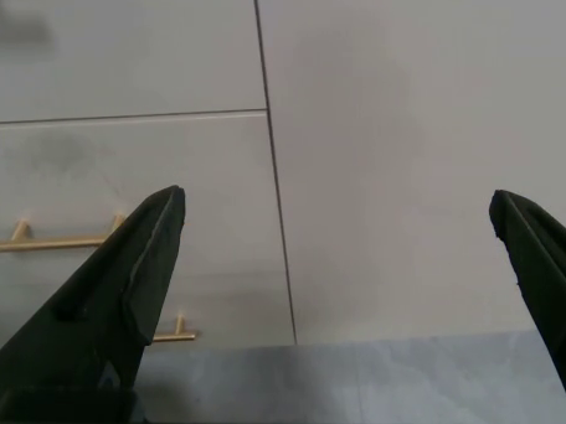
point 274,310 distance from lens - 617 mm
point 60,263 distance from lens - 478 mm
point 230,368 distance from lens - 727 mm
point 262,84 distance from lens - 304 mm
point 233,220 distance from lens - 433 mm
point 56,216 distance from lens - 414 mm
